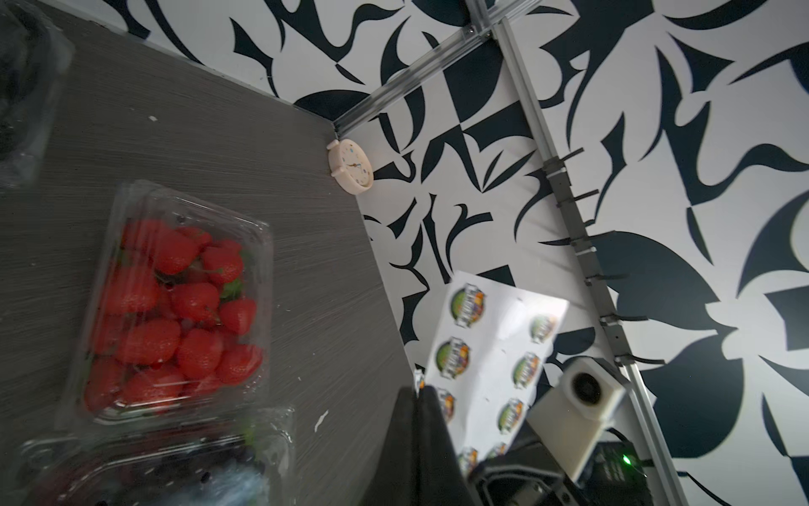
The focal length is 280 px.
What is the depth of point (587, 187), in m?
0.565
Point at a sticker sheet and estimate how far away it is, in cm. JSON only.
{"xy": [501, 322], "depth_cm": 15.0}
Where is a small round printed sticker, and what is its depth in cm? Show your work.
Pixel: (453, 352)
Opposite edges: (438, 368), (468, 346)
Span in pixels = √((468 - 438)² + (368 - 346)²) = 37 px
Real span ≈ 2.0 cm
Distance = focal length · real span / span in pixels = 280 · 2.0 / 37 = 15.1 cm
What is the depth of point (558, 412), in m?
0.225
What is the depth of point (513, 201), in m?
0.632
